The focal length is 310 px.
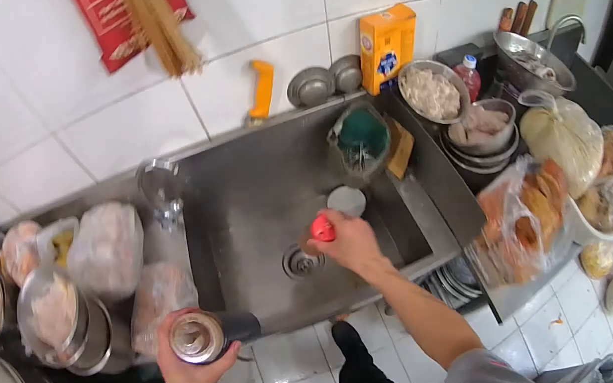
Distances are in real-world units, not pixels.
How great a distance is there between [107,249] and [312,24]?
593 mm

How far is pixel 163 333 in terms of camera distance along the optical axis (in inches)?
12.11

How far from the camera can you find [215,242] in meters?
0.890

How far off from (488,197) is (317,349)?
3.466 ft

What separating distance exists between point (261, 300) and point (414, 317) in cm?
48.6

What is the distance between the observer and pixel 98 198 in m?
0.623

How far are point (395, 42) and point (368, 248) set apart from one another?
1.338 feet

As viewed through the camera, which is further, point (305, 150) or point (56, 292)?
point (305, 150)

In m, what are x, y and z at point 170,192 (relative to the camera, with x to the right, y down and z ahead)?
(-0.319, 0.008, 0.680)

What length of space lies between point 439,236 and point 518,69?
43.9 cm

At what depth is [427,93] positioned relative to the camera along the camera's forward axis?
592mm

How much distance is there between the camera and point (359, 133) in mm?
655

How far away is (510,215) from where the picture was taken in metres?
0.451

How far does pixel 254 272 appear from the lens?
835 millimetres

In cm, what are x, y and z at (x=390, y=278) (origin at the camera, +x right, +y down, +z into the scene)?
(13.2, 13.7, 45.6)

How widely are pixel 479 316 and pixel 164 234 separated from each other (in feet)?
3.824

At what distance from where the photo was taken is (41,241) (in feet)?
1.614

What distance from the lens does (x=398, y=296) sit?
44.0 cm

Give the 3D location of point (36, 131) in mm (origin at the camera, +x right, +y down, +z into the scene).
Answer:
(-537, -104, 431)
